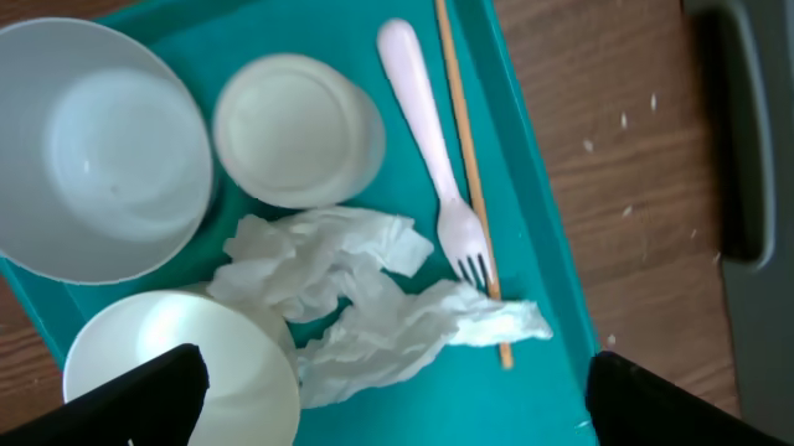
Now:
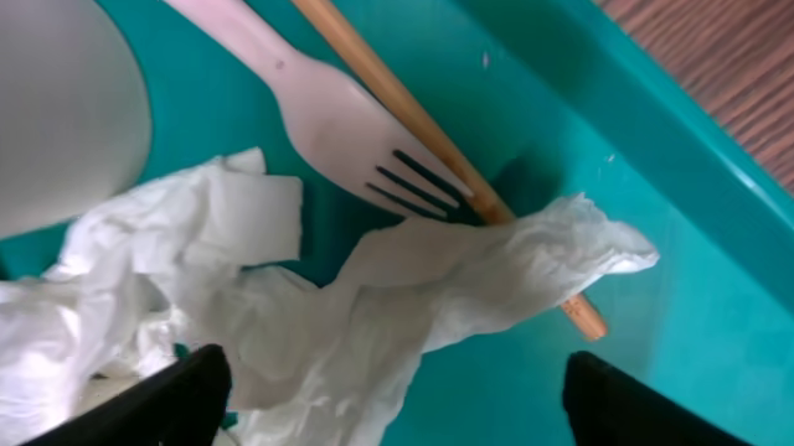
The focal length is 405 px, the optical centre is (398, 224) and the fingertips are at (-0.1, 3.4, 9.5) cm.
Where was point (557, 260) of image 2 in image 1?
[515, 325]
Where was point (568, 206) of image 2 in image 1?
[528, 305]
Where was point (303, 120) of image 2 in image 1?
[451, 224]
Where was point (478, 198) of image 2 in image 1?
[493, 286]
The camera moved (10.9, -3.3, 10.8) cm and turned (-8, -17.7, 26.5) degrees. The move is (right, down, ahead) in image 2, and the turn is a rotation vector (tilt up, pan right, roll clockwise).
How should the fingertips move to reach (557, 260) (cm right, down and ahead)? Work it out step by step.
Same point in image 1: (515, 325)
Lens distortion: small
Corrected for the turn = (515, 325) rotated by (8, 17.7, -26.5) degrees = (688, 177)
Disparity in x = 688 - 557 = 131 px
Pixels from centre = 688 - 398 = 290 px
Depth = (focal length * move right - pixels from centre * move ahead) / disparity = (405 * 10.9 - 290 * 10.8) / 131 = (4414.5 - 3132) / 131 = 1282.5 / 131 = 9.8 cm
Right of the camera = (x - centre x) * depth / focal length = (557 - 398) * 9.8 / 405 = 3.8 cm
Down from the camera = (y - centre y) * depth / focal length = (260 - 224) * 9.8 / 405 = 0.9 cm
Offset = (right, down, depth) - fingertips = (3.8, 0.9, 9.8) - (-0.1, 3.4, 9.5) = (3.9, -2.5, 0.3) cm
Between the fingers? no
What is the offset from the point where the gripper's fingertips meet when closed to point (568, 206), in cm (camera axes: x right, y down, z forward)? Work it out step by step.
Same point in image 1: (528, 305)
Lens distortion: small
Corrected for the turn = (528, 305) rotated by (8, 17.7, -26.5) degrees = (695, 149)
Disparity in x = 695 - 568 = 127 px
Pixels from centre = 695 - 398 = 297 px
Depth = (focal length * move right - pixels from centre * move ahead) / disparity = (405 * 10.9 - 297 * 10.8) / 127 = (4414.5 - 3207.6) / 127 = 1206.9 / 127 = 9.5 cm
Right of the camera = (x - centre x) * depth / focal length = (568 - 398) * 9.5 / 405 = 4.0 cm
Down from the camera = (y - centre y) * depth / focal length = (206 - 224) * 9.5 / 405 = -0.4 cm
Offset = (right, down, depth) - fingertips = (4.0, -0.4, 9.5) - (-0.1, 3.4, 9.5) = (4.1, -3.8, 0.0) cm
Between the fingers? no
